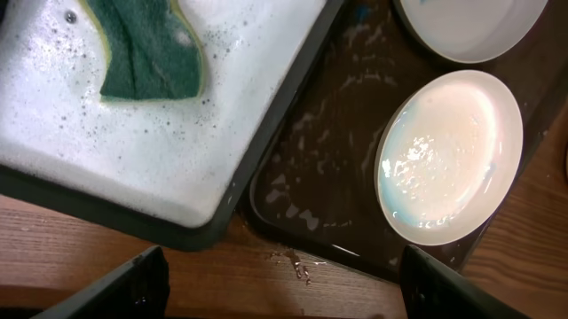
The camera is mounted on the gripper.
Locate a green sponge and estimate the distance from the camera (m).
(145, 53), 0.183 meters

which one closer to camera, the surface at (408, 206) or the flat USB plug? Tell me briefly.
The camera can't see the flat USB plug from here.

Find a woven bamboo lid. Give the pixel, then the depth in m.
I can't tell, because I don't see any woven bamboo lid.

